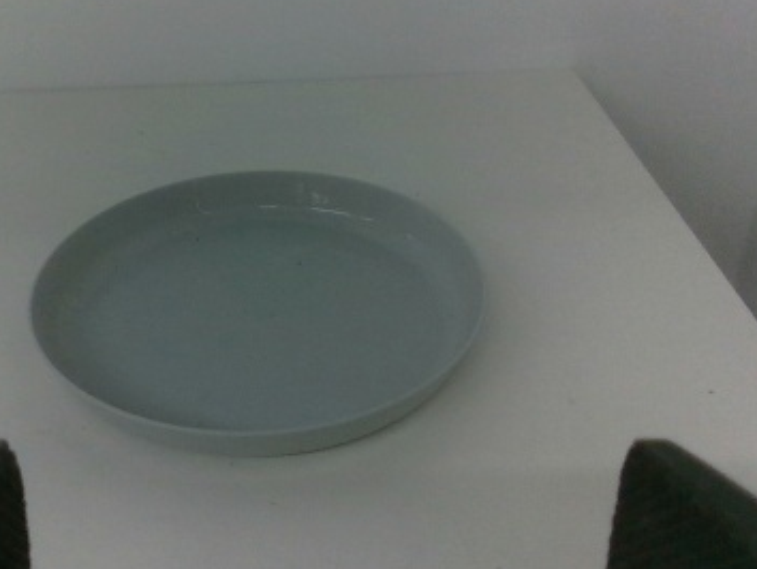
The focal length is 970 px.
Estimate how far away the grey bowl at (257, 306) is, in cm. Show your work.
Actual span ≈ 17.9 cm
Opposite edges: (31, 313), (480, 313)
Span in the image = 480 - 31 = 449 px
Depth = focal length × actual span / span in the image = 970 × 17.9 / 449 = 38.7 cm
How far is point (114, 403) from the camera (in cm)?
35.9
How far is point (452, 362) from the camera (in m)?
0.35
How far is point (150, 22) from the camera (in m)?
0.60
